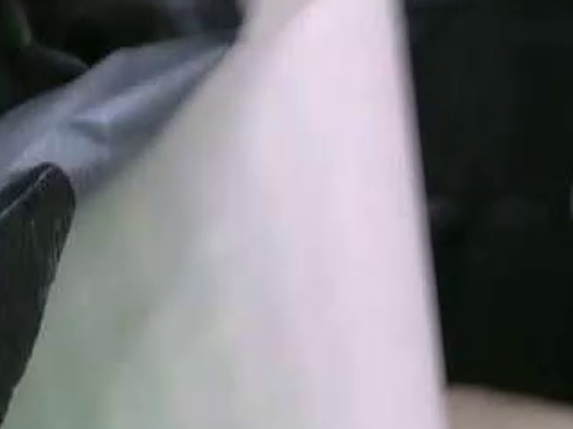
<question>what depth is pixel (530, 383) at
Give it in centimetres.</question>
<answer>44.4 centimetres</answer>
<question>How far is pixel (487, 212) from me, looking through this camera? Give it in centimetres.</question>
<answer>42.6 centimetres</answer>
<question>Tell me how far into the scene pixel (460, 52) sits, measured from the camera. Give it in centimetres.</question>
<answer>40.8 centimetres</answer>
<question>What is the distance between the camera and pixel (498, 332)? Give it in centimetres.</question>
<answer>44.1 centimetres</answer>
